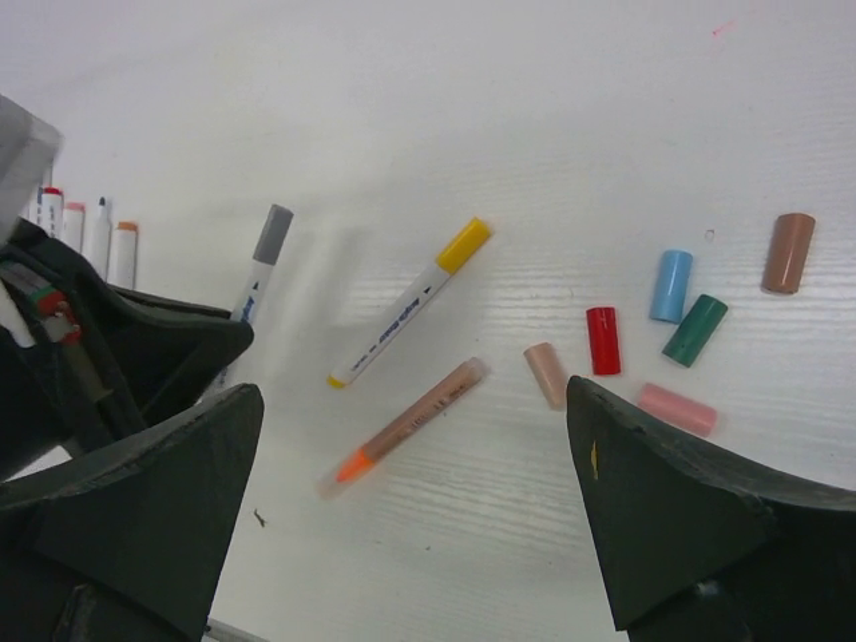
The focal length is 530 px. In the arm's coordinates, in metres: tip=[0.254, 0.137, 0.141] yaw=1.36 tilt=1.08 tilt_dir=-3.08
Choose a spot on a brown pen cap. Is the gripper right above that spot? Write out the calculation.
Brown pen cap: at (795, 228)
Going straight down, the gripper lands at: (529, 395)
Gap right in the picture ≈ 0.111 m
Gap up in the picture ≈ 0.063 m
Picture right, in the arm's axes = (cos(yaw), sin(yaw)) = (cos(1.36), sin(1.36)) = (0.209, 0.978)
Picture up, in the arm's axes = (-sin(yaw), cos(yaw)) = (-0.978, 0.209)
Move = gap right * picture right + gap up * picture up = 0.111 * (0.209, 0.978) + 0.063 * (-0.978, 0.209) = (-0.038, 0.122) m
Target = tip + move = (0.254, 0.137) + (-0.038, 0.122) = (0.216, 0.259) m
Length of the move = sqrt((-0.038)^2 + 0.122^2) = 0.128 m
Lined up (within 0.02 m)? 0.128 >= 0.02, so no
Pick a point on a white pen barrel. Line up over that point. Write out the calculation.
White pen barrel: at (430, 281)
Going straight down, the gripper lands at: (529, 395)
Gap right in the picture ≈ -0.048 m
Gap up in the picture ≈ 0.059 m
Picture right, in the arm's axes = (cos(yaw), sin(yaw)) = (cos(1.36), sin(1.36)) = (0.209, 0.978)
Picture up, in the arm's axes = (-sin(yaw), cos(yaw)) = (-0.978, 0.209)
Move = gap right * picture right + gap up * picture up = -0.048 * (0.209, 0.978) + 0.059 * (-0.978, 0.209) = (-0.068, -0.035) m
Target = tip + move = (0.254, 0.137) + (-0.068, -0.035) = (0.186, 0.102) m
Length of the move = sqrt((-0.068)^2 + (-0.035)^2) = 0.076 m
Lined up to begin with (within 0.02 m)? 0.076 >= 0.02, so no
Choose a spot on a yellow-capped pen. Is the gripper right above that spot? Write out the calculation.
Yellow-capped pen: at (476, 233)
Going straight down, the gripper lands at: (529, 395)
Gap right in the picture ≈ -0.021 m
Gap up in the picture ≈ 0.080 m
Picture right, in the arm's axes = (cos(yaw), sin(yaw)) = (cos(1.36), sin(1.36)) = (0.209, 0.978)
Picture up, in the arm's axes = (-sin(yaw), cos(yaw)) = (-0.978, 0.209)
Move = gap right * picture right + gap up * picture up = -0.021 * (0.209, 0.978) + 0.080 * (-0.978, 0.209) = (-0.083, -0.004) m
Target = tip + move = (0.254, 0.137) + (-0.083, -0.004) = (0.171, 0.133) m
Length of the move = sqrt((-0.083)^2 + (-0.004)^2) = 0.083 m
Lined up (within 0.02 m)? 0.083 >= 0.02, so no
